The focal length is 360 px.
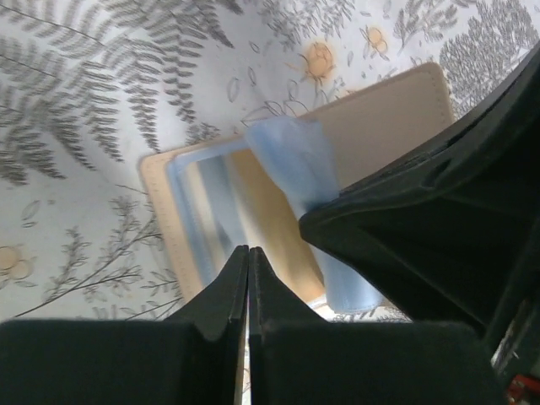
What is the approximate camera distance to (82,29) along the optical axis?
15.6 cm

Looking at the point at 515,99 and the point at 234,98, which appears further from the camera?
the point at 234,98

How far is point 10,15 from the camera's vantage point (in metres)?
0.14

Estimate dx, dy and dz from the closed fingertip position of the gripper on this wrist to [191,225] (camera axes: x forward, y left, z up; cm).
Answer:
(2.8, 3.0, 0.9)

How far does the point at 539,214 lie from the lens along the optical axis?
7.2 cm

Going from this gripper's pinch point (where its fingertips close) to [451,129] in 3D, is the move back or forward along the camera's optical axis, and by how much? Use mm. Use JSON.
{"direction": "back", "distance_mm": 39}

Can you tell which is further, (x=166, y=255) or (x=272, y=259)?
(x=272, y=259)

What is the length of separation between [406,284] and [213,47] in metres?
0.14

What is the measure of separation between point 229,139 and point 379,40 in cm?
11.6

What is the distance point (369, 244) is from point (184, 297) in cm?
9.5

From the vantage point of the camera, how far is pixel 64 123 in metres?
0.15

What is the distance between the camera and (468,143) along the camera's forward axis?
0.08 meters

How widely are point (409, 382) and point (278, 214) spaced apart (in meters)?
0.16

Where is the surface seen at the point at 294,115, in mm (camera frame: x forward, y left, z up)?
(200, -13, 48)

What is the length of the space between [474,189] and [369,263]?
0.206 feet

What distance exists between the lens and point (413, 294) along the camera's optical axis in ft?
0.42

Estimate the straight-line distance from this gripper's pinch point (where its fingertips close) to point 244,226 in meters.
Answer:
0.04

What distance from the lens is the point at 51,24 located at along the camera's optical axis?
0.494ft

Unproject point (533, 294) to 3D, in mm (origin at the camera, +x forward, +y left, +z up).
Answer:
(80, -57, -20)

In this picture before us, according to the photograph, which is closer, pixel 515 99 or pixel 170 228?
pixel 515 99

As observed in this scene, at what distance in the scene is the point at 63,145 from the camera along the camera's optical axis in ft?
0.50

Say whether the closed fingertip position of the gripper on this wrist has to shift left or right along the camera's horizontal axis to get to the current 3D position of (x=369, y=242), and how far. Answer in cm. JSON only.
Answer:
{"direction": "right", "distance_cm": 4.4}

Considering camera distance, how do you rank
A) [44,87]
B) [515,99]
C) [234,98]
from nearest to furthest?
1. [515,99]
2. [44,87]
3. [234,98]

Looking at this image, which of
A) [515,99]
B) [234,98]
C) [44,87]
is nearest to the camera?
[515,99]

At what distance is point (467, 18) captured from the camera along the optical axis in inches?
10.03

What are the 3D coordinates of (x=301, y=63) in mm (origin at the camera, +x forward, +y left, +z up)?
(202, -17, 77)

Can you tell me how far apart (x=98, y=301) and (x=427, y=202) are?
0.464ft
